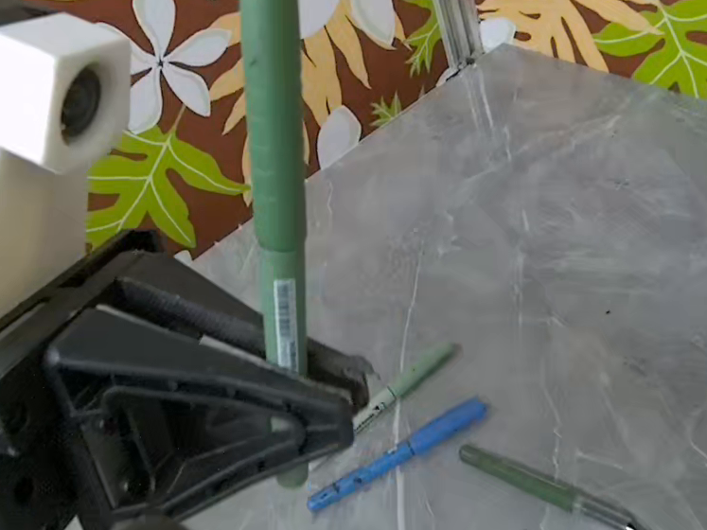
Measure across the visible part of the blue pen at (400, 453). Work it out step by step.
Actual size ≈ 13.8 cm
Edges: (310, 507), (485, 403)
Size in the image = √((485 - 310)² + (507 - 403)²) = 204 px
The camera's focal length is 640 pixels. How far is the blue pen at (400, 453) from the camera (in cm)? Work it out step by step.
Distance = focal length × actual size / size in the image = 640 × 13.8 / 204 = 43.3 cm
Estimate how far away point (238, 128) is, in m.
0.754
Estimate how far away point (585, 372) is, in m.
0.450
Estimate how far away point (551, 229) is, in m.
0.560
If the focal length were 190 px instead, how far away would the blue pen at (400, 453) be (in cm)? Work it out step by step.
Distance = focal length × actual size / size in the image = 190 × 13.8 / 204 = 12.9 cm
